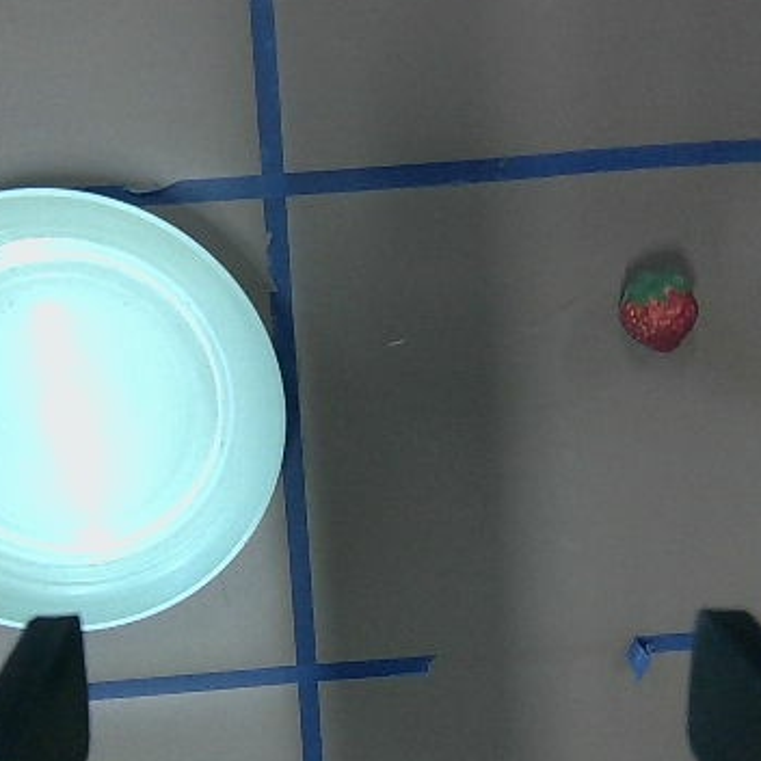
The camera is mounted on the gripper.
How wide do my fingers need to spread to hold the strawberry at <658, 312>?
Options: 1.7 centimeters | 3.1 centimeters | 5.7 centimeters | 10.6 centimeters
3.1 centimeters

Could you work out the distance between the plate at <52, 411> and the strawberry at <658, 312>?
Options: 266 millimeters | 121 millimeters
266 millimeters

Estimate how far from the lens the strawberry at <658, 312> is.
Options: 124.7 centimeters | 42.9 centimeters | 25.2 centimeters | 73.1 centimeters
42.9 centimeters

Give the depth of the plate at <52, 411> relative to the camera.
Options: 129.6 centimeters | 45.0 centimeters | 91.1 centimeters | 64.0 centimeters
45.0 centimeters

